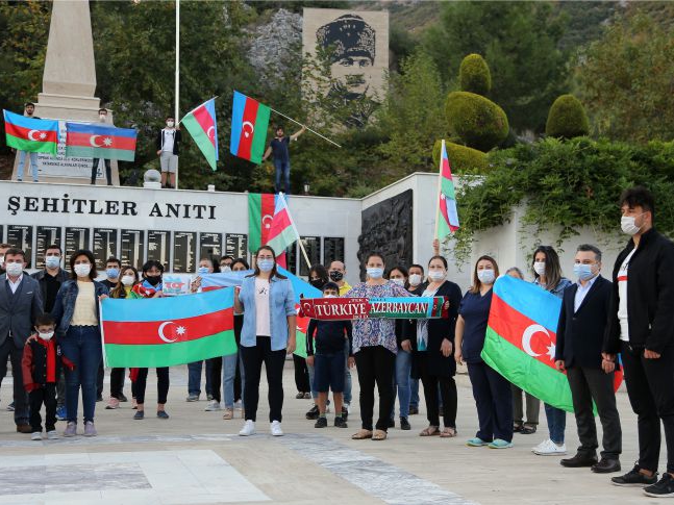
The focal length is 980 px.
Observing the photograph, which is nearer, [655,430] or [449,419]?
[655,430]

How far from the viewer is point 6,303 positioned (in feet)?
30.6

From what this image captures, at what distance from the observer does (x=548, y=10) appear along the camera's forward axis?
51.9 m

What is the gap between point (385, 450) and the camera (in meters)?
8.25

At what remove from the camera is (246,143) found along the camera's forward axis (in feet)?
70.1

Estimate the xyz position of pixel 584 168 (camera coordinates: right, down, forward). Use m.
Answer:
(3.99, -1.36, 15.85)

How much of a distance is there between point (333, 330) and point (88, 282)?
8.29 ft

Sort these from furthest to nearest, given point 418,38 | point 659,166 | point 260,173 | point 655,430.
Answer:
point 418,38 → point 260,173 → point 659,166 → point 655,430

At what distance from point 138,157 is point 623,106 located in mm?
18303

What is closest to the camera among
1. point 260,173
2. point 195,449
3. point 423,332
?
point 195,449

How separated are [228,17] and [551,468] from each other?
36.5 metres

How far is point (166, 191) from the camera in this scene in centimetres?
2365

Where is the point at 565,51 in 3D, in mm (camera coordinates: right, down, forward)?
(11557, -10186, 49906)

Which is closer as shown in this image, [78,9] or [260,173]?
[78,9]

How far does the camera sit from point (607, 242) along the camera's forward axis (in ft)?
53.8

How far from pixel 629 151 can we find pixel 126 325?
925cm

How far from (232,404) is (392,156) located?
27391 mm

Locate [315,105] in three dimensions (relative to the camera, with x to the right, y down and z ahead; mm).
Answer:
(-906, -6085, 40779)

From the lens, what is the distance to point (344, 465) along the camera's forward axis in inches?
287

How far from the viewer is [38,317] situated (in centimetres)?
909

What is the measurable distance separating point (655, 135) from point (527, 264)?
20808 mm

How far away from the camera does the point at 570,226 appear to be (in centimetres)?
1628

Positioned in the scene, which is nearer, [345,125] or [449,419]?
[449,419]
